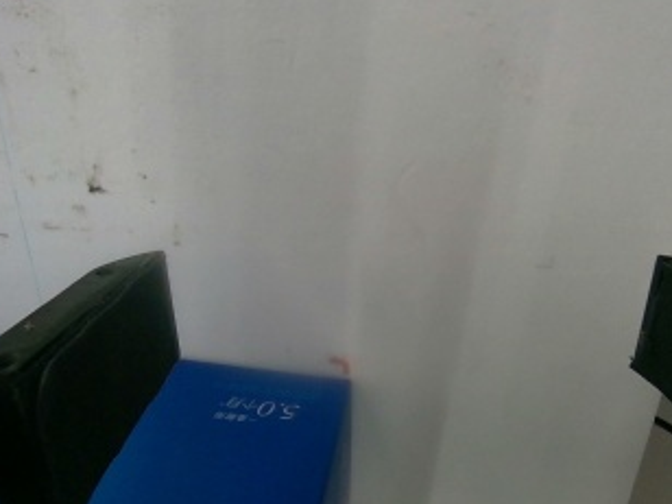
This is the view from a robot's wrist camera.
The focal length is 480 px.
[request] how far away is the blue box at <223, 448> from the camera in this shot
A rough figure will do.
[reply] 18 centimeters
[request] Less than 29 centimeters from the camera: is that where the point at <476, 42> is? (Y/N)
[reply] Y
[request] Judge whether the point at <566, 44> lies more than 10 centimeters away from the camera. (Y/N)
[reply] Y
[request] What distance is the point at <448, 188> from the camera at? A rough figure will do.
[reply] 19 centimeters
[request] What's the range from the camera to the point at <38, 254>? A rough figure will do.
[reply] 23 centimeters
